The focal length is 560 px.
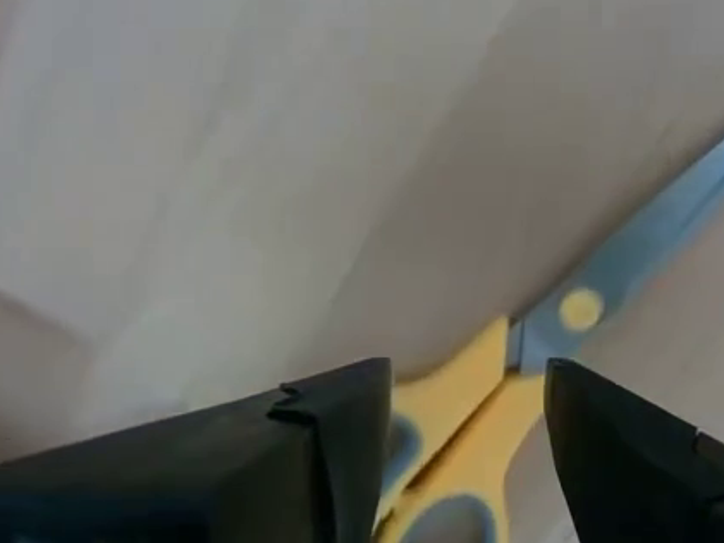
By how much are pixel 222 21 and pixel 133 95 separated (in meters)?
0.024

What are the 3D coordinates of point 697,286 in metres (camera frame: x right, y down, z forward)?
(0.080, 0.003, 0.127)

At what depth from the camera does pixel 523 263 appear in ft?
0.418

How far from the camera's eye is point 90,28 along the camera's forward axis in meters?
0.115

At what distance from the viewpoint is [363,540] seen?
0.273ft

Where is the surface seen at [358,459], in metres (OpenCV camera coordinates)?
(0.000, 0.026, 0.077)

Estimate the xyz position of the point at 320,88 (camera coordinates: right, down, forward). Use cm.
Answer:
(-0.8, -3.8, 11.7)

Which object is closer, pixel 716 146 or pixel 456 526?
pixel 716 146

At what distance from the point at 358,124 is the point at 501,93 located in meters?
0.031

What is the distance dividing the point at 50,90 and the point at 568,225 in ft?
0.373

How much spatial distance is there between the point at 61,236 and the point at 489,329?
98 mm

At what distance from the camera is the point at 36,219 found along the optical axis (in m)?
0.125

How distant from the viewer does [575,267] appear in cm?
12.6

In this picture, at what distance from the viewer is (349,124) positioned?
0.390 feet

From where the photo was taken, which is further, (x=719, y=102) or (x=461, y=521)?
(x=461, y=521)

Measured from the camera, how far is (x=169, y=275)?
12.8cm

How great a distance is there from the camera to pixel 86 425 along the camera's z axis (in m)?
0.138

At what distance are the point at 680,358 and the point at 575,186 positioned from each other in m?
0.052

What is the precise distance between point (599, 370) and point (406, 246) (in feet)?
0.185

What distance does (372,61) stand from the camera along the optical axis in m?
0.116
